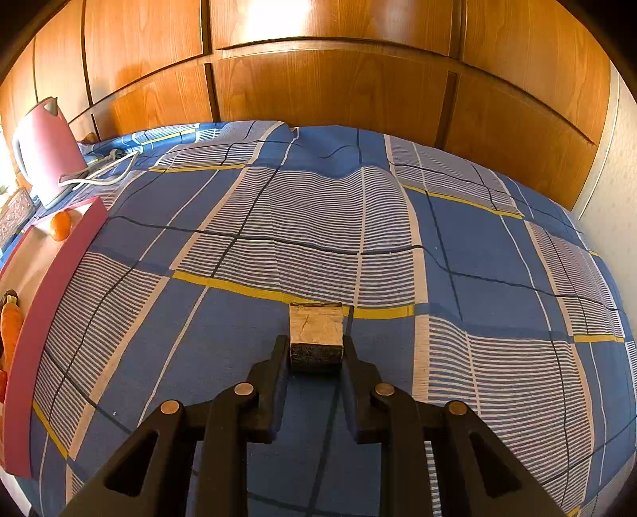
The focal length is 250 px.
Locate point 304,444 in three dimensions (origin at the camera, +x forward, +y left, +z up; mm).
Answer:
(91, 4, -75)

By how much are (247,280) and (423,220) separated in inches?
6.20

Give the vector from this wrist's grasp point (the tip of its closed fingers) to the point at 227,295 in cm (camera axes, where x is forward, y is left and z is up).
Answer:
(1.9, 5.5, 2.5)

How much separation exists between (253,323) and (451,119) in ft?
1.341

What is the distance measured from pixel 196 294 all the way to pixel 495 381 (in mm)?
197

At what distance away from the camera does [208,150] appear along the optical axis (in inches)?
11.22

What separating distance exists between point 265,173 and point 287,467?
256mm

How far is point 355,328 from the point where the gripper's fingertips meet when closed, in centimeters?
2.5

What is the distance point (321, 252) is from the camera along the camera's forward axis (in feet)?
0.565

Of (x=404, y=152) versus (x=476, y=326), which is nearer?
(x=476, y=326)

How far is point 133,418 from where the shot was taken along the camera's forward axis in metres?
0.088

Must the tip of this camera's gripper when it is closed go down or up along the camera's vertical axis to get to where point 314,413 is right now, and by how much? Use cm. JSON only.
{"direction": "down", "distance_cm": 2.8}

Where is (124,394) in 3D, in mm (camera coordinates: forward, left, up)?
(97, 107, -67)

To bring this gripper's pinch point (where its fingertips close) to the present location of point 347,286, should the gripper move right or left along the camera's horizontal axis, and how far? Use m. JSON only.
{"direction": "right", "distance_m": 0.021}

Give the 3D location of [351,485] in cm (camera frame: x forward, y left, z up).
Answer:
(7.7, -1.7, -9.1)

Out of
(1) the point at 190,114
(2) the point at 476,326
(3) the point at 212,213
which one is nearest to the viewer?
(2) the point at 476,326

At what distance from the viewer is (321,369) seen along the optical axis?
0.111 metres

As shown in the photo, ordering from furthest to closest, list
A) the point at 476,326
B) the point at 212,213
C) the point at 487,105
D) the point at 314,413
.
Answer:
the point at 487,105 > the point at 212,213 > the point at 476,326 > the point at 314,413

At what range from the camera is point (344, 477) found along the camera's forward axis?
0.080 m

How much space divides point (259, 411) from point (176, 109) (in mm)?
518

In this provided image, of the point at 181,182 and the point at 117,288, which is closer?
the point at 117,288

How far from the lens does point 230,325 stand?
0.439 feet

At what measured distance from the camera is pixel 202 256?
0.561ft

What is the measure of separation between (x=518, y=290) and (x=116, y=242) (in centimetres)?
36.4

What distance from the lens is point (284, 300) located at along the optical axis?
0.481 feet

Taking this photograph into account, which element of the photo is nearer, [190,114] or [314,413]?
[314,413]

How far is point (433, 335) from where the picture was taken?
0.390 ft
